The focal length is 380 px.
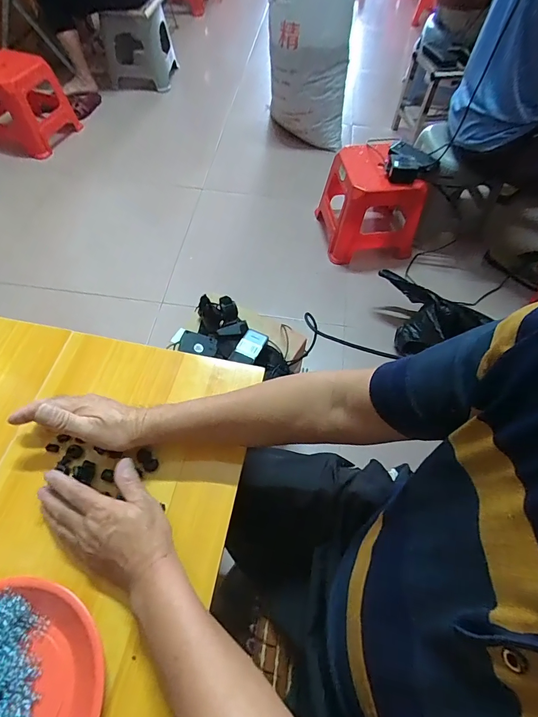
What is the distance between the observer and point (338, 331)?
4.160 feet

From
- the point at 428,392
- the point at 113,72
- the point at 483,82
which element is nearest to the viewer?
the point at 428,392

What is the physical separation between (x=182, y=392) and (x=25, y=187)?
67.49 inches

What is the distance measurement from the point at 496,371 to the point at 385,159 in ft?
4.26

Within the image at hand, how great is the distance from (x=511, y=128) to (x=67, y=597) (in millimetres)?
1555

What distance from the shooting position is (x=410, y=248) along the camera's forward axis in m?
1.48

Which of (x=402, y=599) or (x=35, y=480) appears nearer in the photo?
(x=402, y=599)

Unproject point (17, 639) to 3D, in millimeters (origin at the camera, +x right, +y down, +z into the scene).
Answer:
(-250, 279, 372)

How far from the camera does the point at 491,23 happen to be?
106.2 centimetres

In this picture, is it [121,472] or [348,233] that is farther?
[348,233]

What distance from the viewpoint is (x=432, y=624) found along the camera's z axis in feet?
0.91

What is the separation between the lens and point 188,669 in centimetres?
30.0

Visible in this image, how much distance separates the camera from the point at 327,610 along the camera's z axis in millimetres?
469

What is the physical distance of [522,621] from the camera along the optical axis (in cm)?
20.8

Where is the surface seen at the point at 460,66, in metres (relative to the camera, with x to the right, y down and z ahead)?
(0.952, -1.458, 1.894)

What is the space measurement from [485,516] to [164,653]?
0.28 m

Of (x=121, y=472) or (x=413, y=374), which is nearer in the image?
(x=413, y=374)

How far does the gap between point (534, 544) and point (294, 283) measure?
1332 mm

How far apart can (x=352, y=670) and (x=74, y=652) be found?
27.7 centimetres

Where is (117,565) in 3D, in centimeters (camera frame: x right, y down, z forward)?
(-15.4, 20.9, 38.0)

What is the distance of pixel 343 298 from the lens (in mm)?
1516

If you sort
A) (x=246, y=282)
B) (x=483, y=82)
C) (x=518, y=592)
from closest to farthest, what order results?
(x=518, y=592), (x=483, y=82), (x=246, y=282)

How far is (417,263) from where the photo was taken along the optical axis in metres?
1.50
